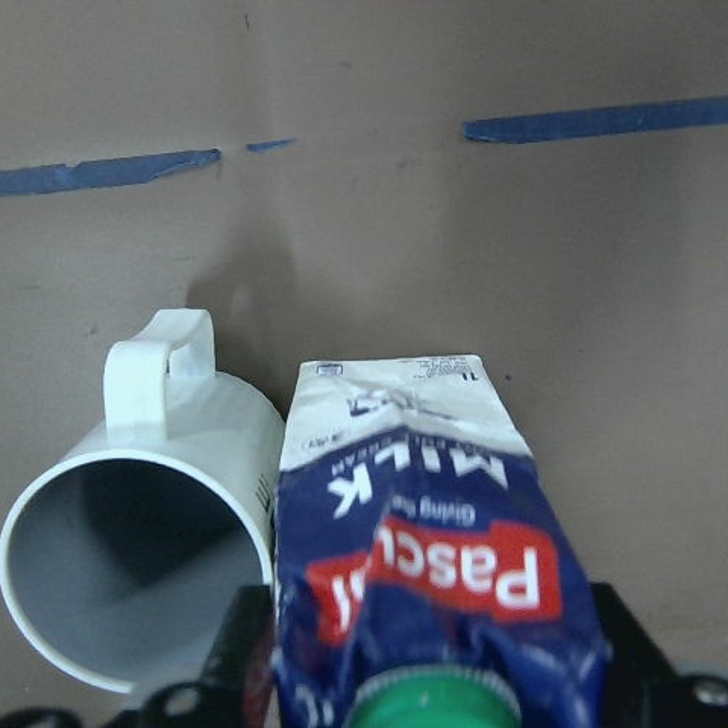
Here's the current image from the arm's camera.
(1) Find: distance between gripper tips and the cup near (129, 546). Measure in centimetres.
Solution: 14.2 centimeters
